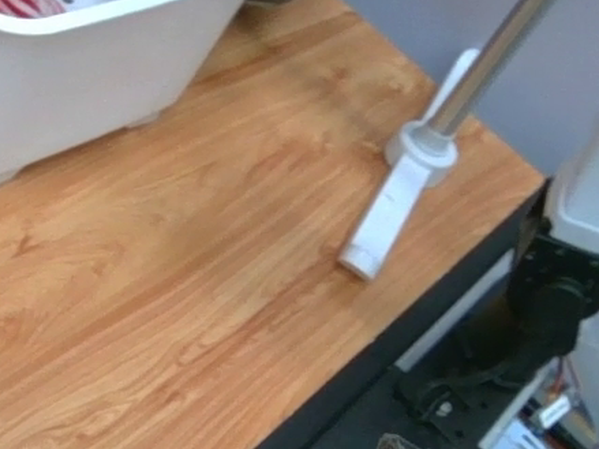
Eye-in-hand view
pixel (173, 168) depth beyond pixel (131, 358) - 5.2in.
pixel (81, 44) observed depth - 20.4in.
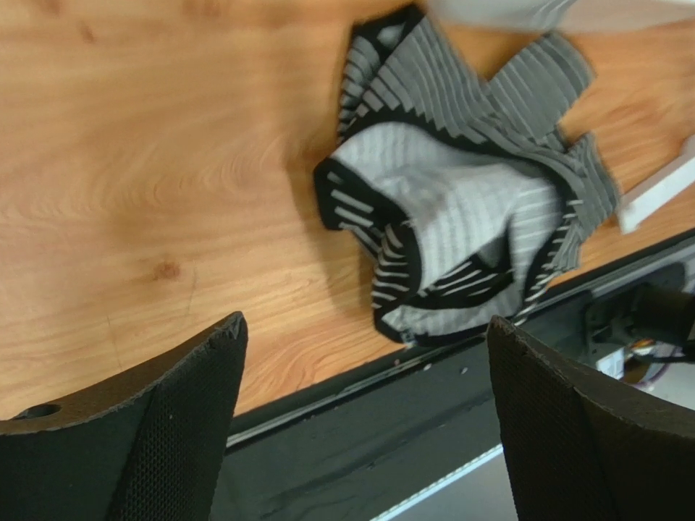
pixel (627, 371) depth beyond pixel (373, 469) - 6.3in.
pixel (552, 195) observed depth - 12.0in.
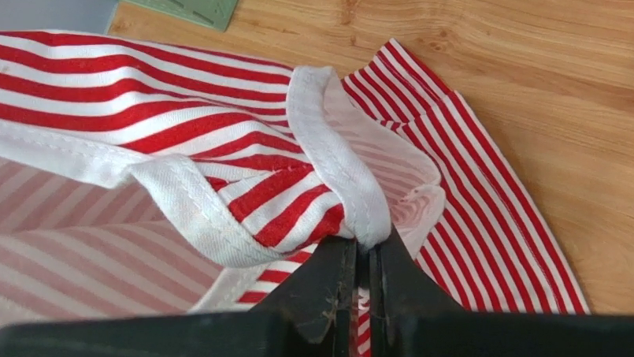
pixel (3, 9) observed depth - 23.5in.
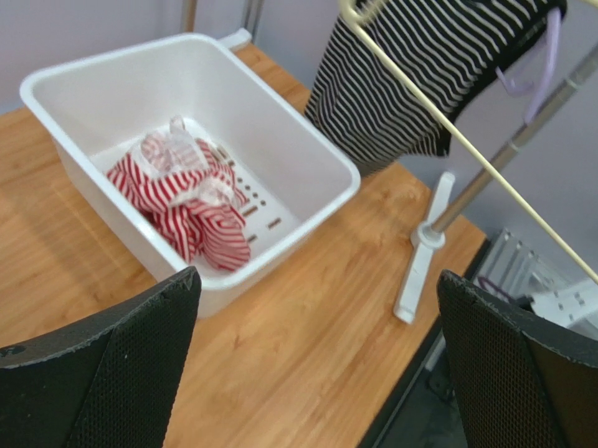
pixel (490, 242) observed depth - 31.7in.
